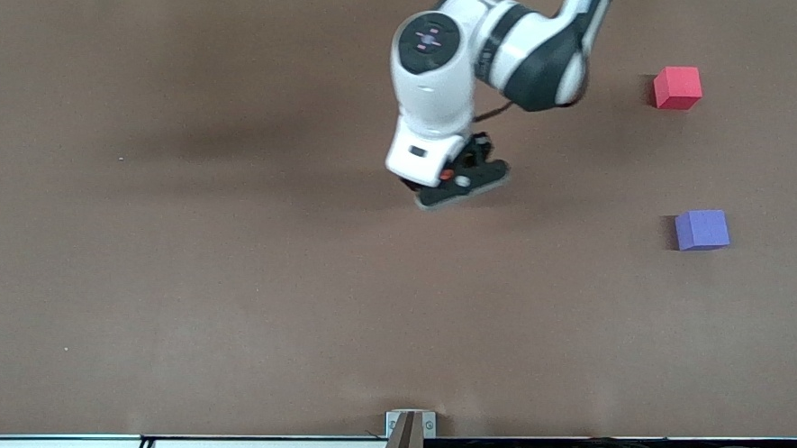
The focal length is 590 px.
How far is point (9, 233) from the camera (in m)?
1.084
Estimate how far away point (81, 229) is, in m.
1.086
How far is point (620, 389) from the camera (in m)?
0.975
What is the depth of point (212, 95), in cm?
117.8
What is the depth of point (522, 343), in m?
1.001
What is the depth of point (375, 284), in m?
1.043
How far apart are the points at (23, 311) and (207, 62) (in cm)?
55.4
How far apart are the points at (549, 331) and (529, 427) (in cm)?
15.5
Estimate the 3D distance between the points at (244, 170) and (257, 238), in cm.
13.3
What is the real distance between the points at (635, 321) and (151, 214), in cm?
88.1
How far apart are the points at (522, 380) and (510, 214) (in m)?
0.281
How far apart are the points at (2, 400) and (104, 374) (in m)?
0.167
